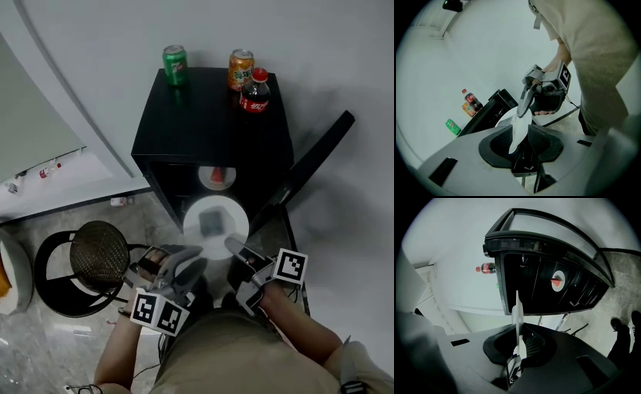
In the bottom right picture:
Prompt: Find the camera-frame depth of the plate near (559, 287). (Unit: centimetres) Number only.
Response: 34.4

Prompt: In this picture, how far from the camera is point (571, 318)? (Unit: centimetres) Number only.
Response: 78.9

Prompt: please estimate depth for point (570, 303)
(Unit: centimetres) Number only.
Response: 42.3

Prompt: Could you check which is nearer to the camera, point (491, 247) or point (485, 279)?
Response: point (491, 247)

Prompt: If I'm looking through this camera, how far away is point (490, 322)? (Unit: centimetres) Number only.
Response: 109.5

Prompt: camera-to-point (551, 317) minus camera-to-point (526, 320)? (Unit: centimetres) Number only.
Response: -20.6

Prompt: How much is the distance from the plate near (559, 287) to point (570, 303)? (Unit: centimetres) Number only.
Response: 24.1

